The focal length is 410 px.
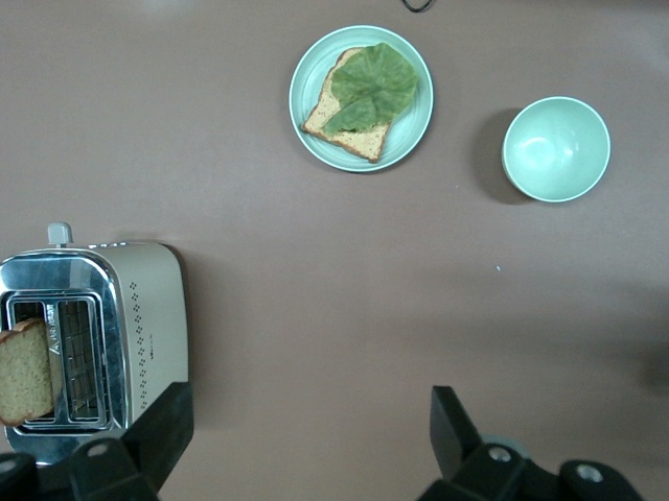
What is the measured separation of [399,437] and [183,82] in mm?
623

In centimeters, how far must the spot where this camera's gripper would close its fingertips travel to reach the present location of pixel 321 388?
47.5

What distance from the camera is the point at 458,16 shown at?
22.16 inches

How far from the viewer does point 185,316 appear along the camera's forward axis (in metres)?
0.60

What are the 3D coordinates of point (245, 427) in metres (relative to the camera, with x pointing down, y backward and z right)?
(0.270, -0.630, -0.145)

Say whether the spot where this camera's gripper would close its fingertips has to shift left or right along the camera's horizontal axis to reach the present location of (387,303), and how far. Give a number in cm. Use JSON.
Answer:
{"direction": "right", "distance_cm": 8.4}

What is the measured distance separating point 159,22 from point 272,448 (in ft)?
2.18

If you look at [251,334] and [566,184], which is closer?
[566,184]

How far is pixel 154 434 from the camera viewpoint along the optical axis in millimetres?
120

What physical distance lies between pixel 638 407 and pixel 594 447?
8.6cm

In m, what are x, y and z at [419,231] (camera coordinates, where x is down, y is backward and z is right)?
(-0.035, -0.590, 0.119)

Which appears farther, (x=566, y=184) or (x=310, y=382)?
(x=310, y=382)

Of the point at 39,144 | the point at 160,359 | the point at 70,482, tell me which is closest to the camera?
the point at 70,482

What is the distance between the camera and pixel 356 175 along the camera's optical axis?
0.59 meters

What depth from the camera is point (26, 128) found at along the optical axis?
0.61m

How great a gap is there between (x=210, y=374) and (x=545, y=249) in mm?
534

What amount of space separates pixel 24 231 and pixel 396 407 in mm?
637

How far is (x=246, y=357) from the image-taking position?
62.1cm

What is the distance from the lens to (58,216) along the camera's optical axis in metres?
0.62

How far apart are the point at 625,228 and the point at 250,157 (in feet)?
1.80

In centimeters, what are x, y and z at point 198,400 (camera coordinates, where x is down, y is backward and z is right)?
(22.8, -63.1, -21.9)

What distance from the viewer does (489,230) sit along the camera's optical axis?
1.914 feet

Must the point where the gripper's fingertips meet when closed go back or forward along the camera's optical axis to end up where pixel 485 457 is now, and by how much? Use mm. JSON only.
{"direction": "back", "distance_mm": 61}

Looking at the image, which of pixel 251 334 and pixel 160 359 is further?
pixel 251 334

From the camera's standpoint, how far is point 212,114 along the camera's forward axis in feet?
1.95

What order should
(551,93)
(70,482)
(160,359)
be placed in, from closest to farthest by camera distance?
(70,482)
(160,359)
(551,93)

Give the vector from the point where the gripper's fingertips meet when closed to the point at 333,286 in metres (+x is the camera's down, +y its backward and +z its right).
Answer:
(-0.015, -0.440, 0.005)
